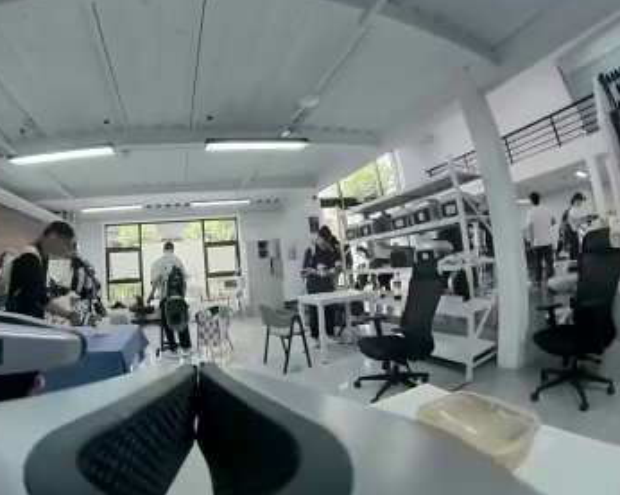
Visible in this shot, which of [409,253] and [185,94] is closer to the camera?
[185,94]

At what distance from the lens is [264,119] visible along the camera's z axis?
10.398 feet

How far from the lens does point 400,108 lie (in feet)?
11.649

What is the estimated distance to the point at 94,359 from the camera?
3.707 feet

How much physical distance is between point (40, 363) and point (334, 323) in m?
4.591

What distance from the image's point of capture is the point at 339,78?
2605 mm

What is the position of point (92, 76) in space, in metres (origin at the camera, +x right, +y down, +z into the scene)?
(-1.749, -1.540, 1.550)

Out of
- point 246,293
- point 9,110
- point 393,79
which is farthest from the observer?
point 246,293

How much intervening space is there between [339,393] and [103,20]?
146.14 inches

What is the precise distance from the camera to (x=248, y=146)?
2929 millimetres

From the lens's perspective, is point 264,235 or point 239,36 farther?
point 264,235

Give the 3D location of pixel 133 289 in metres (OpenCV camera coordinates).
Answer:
(-3.145, 0.832, 4.172)

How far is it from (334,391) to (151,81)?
3.453 meters

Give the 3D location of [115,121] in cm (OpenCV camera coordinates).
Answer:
(-205.0, -145.1, 226.4)

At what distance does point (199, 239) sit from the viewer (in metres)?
4.834

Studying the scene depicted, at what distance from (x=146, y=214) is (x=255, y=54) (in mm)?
3663

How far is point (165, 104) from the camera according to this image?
7.610 feet

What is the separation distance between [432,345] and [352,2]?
264.7cm

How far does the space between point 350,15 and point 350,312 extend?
12.465ft

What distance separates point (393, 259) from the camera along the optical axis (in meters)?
3.631

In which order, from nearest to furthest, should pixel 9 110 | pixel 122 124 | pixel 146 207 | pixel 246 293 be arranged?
pixel 9 110 < pixel 122 124 < pixel 146 207 < pixel 246 293

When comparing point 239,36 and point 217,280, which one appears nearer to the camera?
point 239,36

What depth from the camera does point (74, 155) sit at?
6.425 ft
